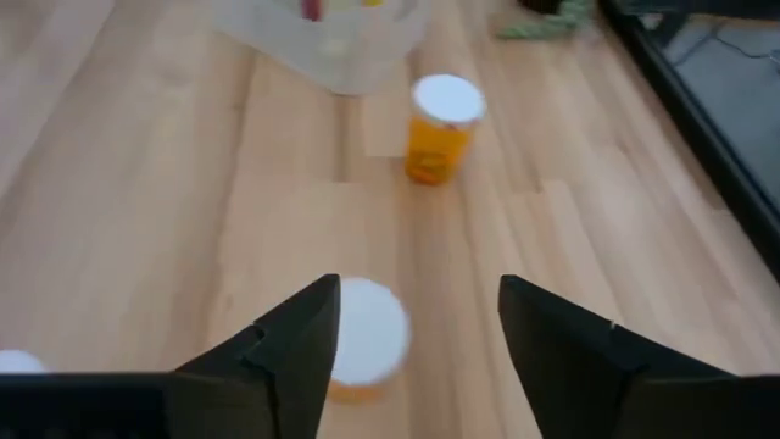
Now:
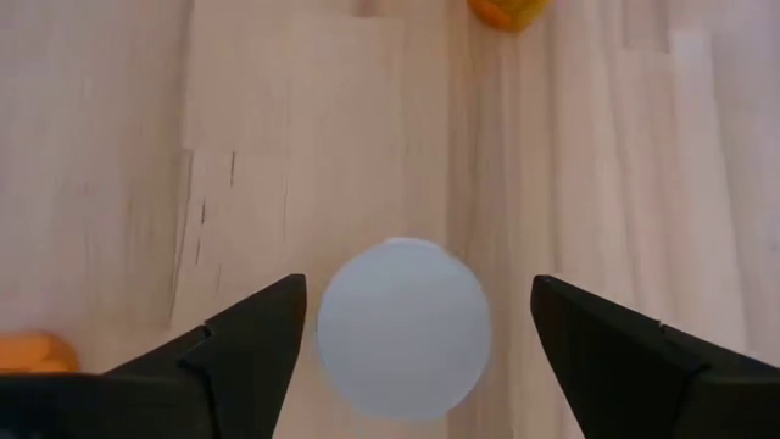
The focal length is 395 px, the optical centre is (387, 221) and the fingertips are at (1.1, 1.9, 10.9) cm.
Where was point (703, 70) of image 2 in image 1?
[568, 202]
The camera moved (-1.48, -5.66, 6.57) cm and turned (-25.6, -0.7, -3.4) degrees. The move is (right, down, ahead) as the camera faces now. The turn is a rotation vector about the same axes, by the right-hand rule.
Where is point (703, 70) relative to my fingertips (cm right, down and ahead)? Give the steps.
In image 1: (568, 202)
Lens distortion: small
Without the rotation = (568, 202) rotated by (25.6, 0.7, 3.4) degrees = (604, 21)
Parallax in x = 604 − 703 = -99 px
Pixels from centre = 604 − 387 = 217 px
Depth = (focal length × move right − pixels from centre × move ahead) / parallax = (395 × (-1.48) − 217 × 6.57) / (-99) = (-584.6 − 1425.69) / (-99) = -2010.29 / (-99) = 20.3 cm
Right of the camera ≈ 16.5 cm
Down from the camera ≈ -7.9 cm
Offset = (right, down, depth) − fingertips = (16.5, -7.9, 20.3) − (1.1, 1.9, 10.9) = (15.4, -9.8, 9.4) cm
Would closing now pinch that exact spot? no
